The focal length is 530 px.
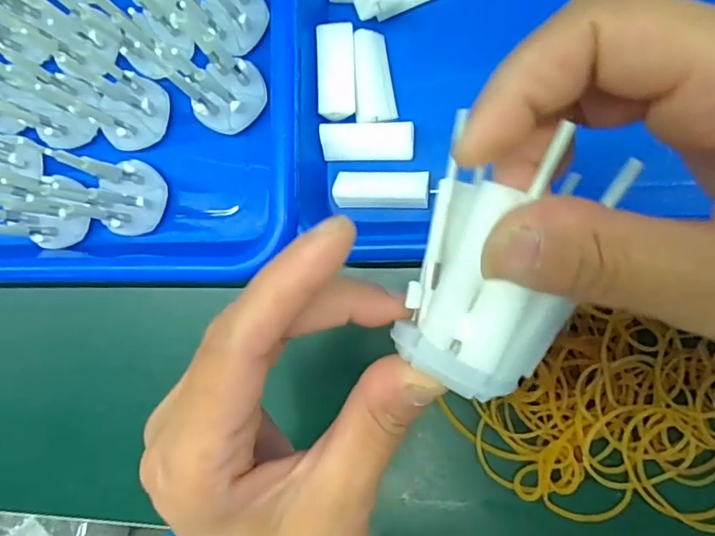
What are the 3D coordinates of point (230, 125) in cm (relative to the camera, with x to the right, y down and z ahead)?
(-6.5, -7.3, 26.8)

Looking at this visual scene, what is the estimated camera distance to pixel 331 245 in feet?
0.441

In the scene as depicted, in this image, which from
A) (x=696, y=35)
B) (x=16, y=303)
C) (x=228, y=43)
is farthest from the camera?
(x=16, y=303)

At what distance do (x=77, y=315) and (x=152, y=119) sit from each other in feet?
0.522

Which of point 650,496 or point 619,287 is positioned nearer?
point 619,287

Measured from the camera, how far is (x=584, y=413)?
235mm

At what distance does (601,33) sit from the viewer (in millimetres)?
109

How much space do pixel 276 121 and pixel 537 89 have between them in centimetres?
15.6

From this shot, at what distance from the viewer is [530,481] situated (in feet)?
0.818

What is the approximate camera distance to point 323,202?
265mm

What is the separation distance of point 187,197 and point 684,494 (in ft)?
0.907

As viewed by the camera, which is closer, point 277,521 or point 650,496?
point 277,521

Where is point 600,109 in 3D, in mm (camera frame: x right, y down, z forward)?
(61, -40, 134)

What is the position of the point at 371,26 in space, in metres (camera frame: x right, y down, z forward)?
(0.007, -0.123, 0.266)

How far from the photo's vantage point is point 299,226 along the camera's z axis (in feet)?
0.826

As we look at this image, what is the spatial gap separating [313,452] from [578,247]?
97 millimetres

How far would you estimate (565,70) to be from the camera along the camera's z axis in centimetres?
11.4

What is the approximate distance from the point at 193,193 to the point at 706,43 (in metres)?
0.241

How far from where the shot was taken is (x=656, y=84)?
0.362 feet

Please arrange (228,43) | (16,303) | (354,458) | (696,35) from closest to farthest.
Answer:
(696,35)
(354,458)
(228,43)
(16,303)

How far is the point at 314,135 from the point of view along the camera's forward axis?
0.856 feet

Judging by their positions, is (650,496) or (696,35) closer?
(696,35)
